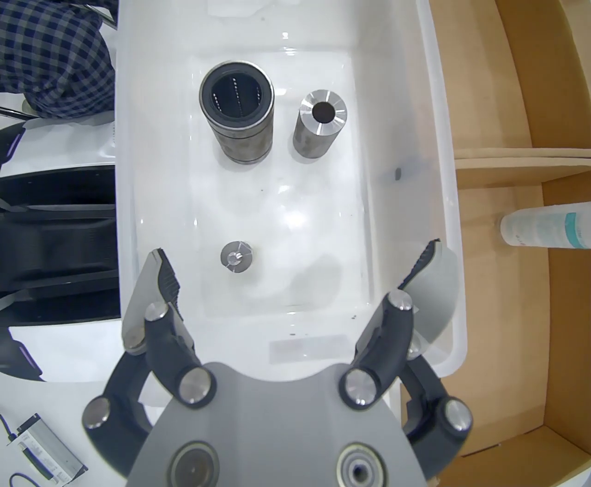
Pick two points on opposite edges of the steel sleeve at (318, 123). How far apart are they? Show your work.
Physical size ≈ 3.6 cm
Edge pixels: (297, 119), (341, 129)
Size in the image = sqrt((341 - 297)^2 + (129 - 119)^2) = 45 px
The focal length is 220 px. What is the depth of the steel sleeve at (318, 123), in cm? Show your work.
Depth = focal length * physical size / size in the image = 220 * 3.6 / 45 = 17.6 cm
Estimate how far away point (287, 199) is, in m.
0.221
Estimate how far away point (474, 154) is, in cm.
16.0
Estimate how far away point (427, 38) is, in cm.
12.9
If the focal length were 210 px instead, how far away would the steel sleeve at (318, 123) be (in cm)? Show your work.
Depth = focal length * physical size / size in the image = 210 * 3.6 / 45 = 16.8 cm
